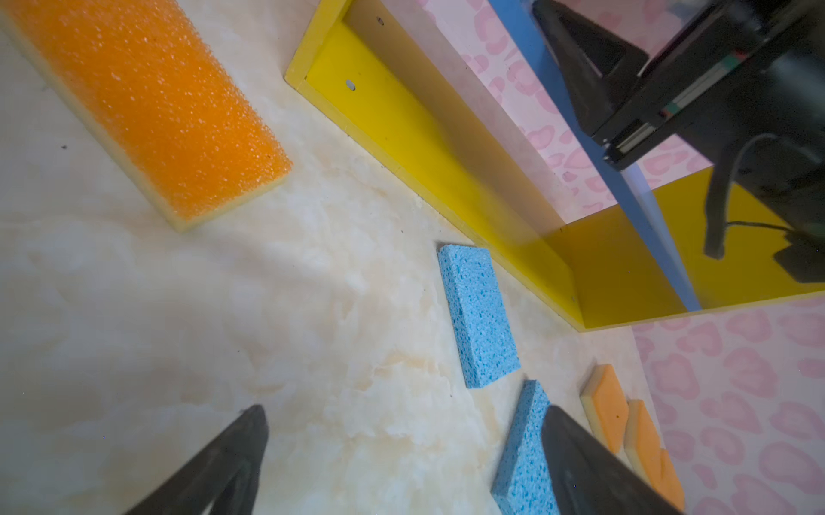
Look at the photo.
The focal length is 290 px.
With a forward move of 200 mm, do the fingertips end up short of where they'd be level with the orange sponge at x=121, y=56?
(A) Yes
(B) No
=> (B) No
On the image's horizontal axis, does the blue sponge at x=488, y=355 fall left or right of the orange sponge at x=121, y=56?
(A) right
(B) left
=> (A) right
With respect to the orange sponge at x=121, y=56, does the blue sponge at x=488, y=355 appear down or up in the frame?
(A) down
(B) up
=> (A) down
